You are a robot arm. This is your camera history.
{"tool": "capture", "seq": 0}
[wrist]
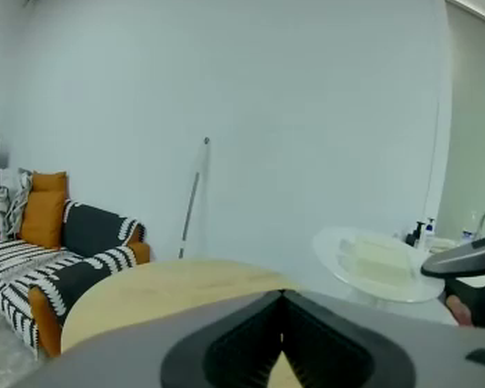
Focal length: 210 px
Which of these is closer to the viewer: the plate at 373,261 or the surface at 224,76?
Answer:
the plate at 373,261
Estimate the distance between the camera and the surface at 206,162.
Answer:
~104.6 cm
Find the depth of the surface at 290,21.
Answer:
~86.6 cm
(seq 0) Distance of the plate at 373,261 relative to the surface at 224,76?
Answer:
~105.7 cm
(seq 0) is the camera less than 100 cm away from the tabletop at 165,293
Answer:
yep
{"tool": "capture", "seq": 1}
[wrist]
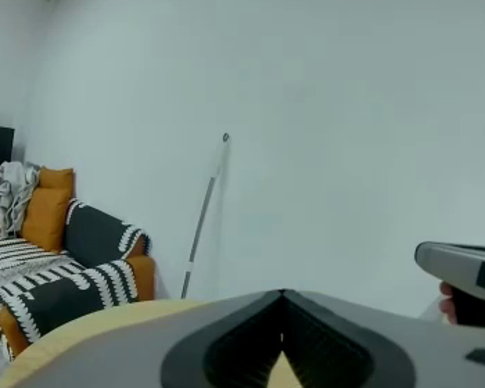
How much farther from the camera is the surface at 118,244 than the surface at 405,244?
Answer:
~36.6 cm
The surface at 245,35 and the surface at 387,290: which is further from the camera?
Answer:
the surface at 245,35
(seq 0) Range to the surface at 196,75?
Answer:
~101.3 cm
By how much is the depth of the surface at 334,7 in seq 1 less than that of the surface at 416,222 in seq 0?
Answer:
16.4 cm
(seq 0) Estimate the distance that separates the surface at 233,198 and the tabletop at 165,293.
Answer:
~60.1 cm
